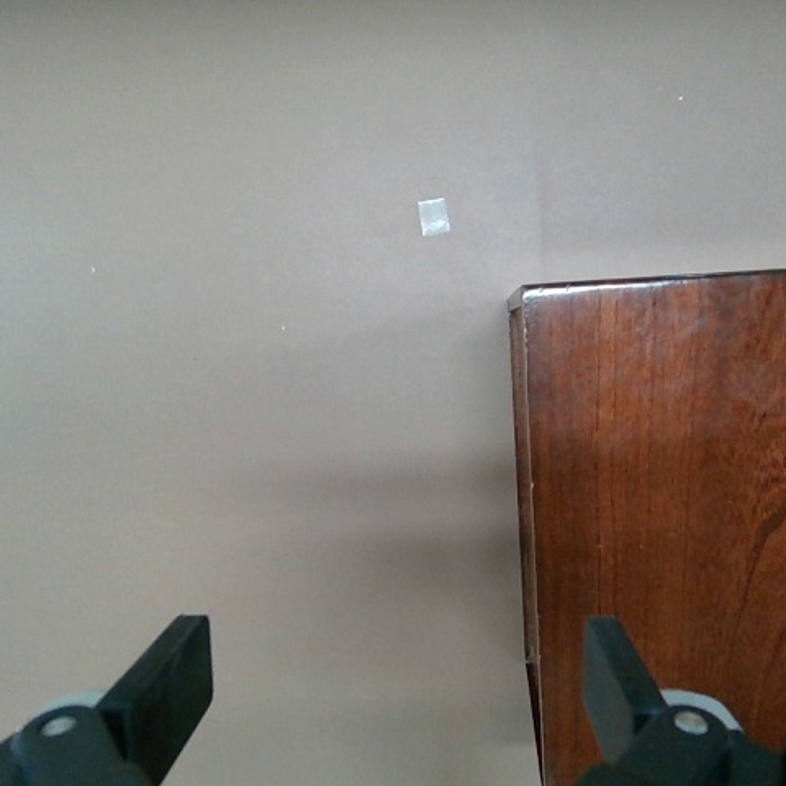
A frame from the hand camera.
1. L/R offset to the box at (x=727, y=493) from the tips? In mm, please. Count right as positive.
+173
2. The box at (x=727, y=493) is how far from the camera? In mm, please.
355
